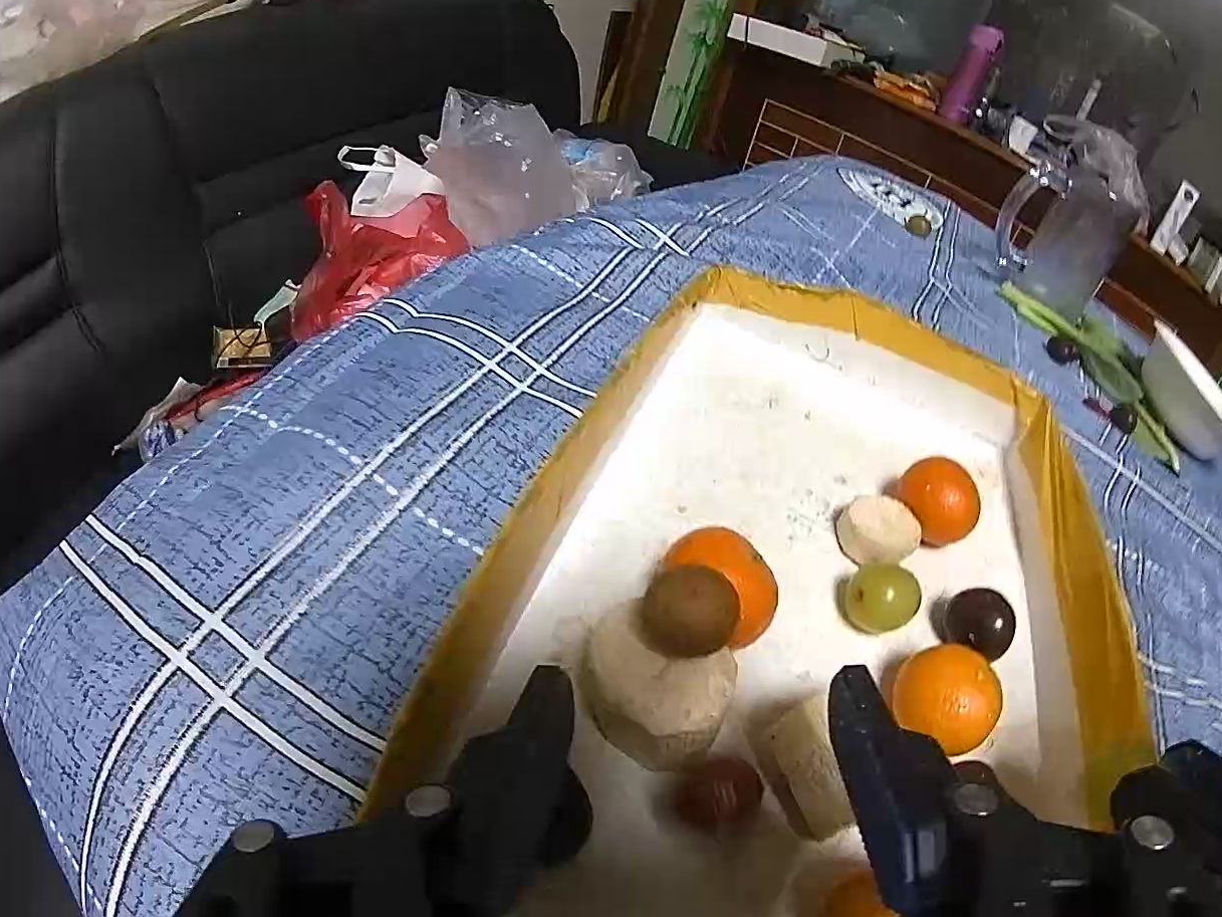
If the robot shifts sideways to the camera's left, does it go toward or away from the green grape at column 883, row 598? Away from
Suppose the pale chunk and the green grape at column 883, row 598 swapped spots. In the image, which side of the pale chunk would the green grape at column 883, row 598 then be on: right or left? Left
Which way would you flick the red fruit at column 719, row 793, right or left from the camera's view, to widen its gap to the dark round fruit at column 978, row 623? Left
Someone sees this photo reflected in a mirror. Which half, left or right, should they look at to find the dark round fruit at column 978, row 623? Left
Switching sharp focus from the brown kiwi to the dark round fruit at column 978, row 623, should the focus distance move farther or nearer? Farther
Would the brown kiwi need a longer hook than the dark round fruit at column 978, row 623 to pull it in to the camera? No
